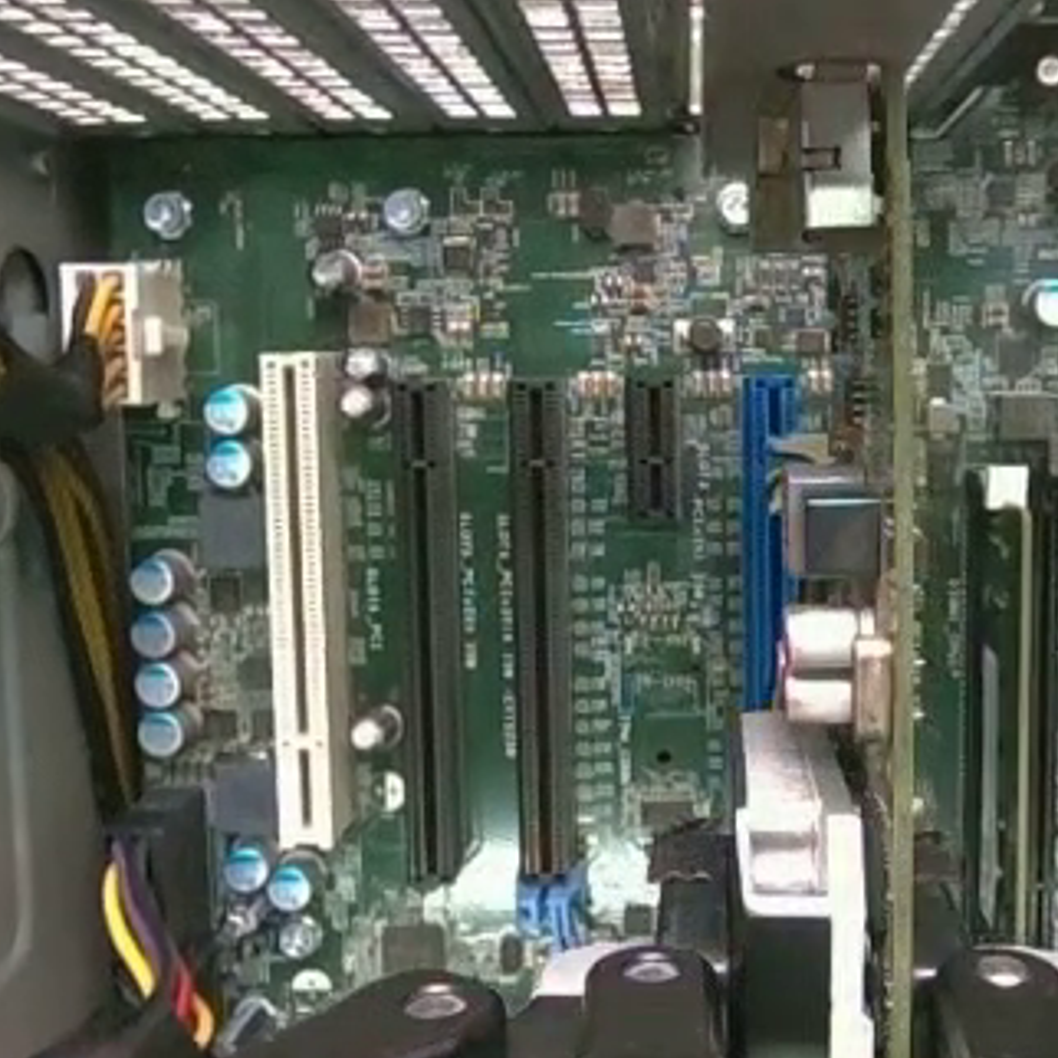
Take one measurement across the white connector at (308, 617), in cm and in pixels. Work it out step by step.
Physical size ≈ 8.5 cm
Endpoints: (299, 353), (316, 845)
Apparent size = √((316 − 299)² + (845 − 353)²) = 492 px
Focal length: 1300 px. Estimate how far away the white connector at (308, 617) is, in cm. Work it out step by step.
Depth = focal length × physical size / apparent size = 1300 × 8.5 / 492 = 22.5 cm
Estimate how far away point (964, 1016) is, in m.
0.101
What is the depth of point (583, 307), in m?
0.230
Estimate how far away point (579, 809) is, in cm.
23.7
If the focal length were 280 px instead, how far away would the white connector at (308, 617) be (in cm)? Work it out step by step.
Depth = focal length × physical size / apparent size = 280 × 8.5 / 492 = 4.8 cm
